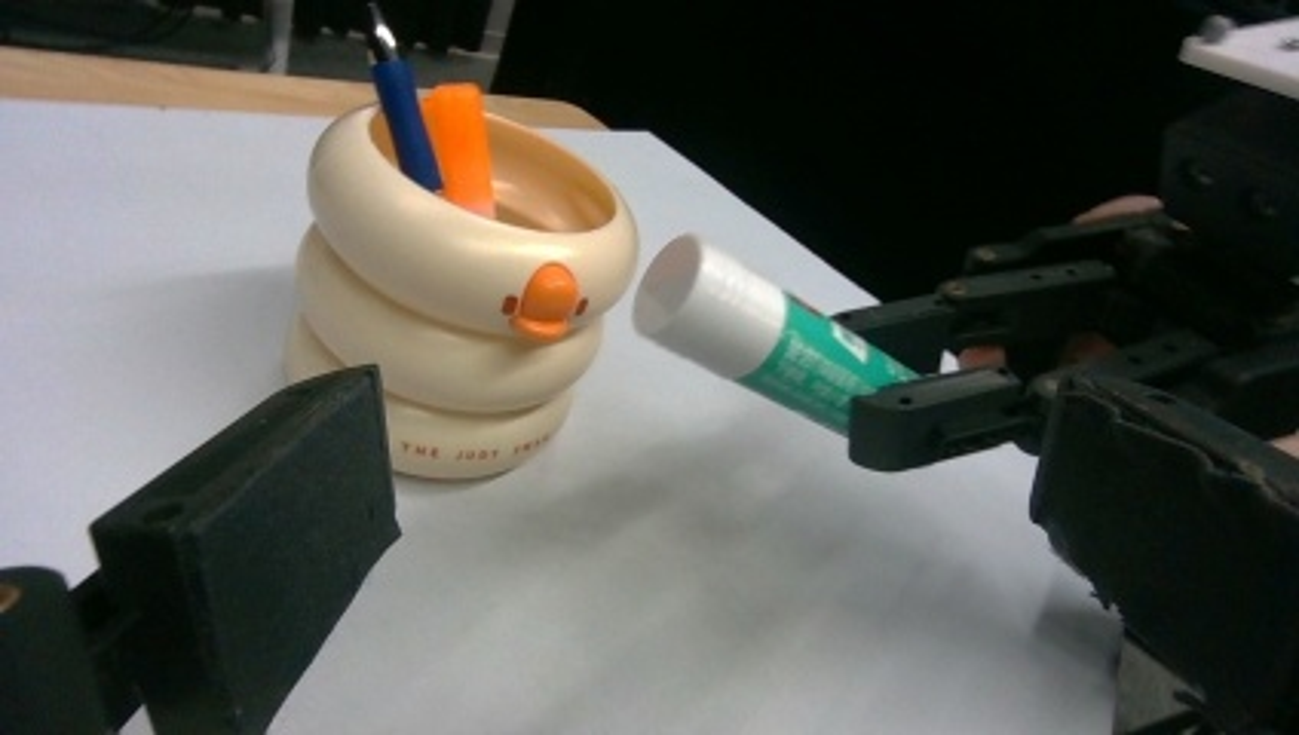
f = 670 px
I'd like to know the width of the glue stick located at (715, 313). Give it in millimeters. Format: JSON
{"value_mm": 23}
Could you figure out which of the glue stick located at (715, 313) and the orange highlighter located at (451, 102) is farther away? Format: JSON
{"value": "orange highlighter"}
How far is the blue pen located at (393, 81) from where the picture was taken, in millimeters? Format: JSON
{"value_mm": 194}
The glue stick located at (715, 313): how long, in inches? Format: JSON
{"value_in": 2.3}
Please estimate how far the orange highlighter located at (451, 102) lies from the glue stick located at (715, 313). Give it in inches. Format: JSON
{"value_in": 4.8}
